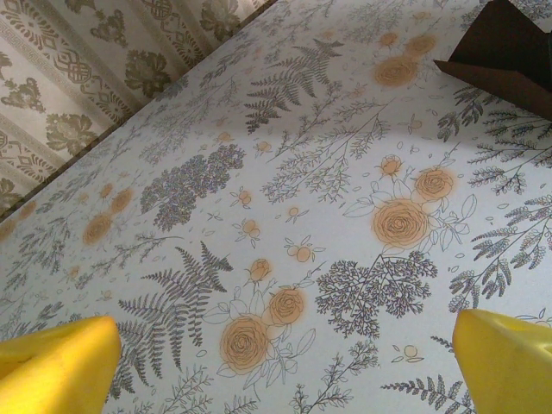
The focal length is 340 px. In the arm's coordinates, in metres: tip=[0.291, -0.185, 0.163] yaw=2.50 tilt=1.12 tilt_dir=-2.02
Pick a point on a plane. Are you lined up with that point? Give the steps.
Plane: at (509, 52)
Going straight down, the gripper lands at: (371, 394)
Gap right in the picture ≈ 0.153 m
Gap up in the picture ≈ 0.229 m
Picture right, in the arm's axes = (cos(yaw), sin(yaw)) = (cos(2.50), sin(2.50)) = (-0.801, 0.598)
Picture up, in the arm's axes = (-sin(yaw), cos(yaw)) = (-0.598, -0.801)
Move = gap right × picture right + gap up × picture up = 0.153 × (-0.801, 0.598) + 0.229 × (-0.598, -0.801) = (-0.259, -0.092) m
Target = tip + move = (0.291, -0.185) + (-0.259, -0.092) = (0.032, -0.277) m
Length of the move = √((-0.259)² + (-0.092)²) = 0.275 m
Lined up (within 0.02 m)? 0.275 ≥ 0.02, so no
